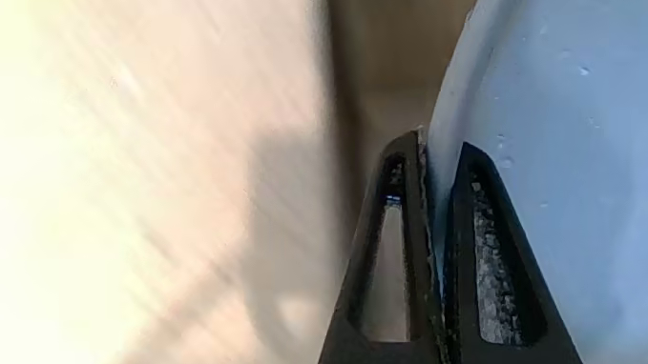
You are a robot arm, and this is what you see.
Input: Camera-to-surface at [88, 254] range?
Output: About 254 millimetres from the camera.
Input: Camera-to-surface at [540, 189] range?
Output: About 156 millimetres from the camera.
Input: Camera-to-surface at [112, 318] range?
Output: About 245 millimetres from the camera.
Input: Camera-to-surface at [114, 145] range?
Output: About 269 millimetres from the camera.
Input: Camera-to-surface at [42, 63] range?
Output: About 282 millimetres from the camera.
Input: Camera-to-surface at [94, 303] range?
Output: About 247 millimetres from the camera.
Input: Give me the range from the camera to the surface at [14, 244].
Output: About 257 millimetres from the camera.
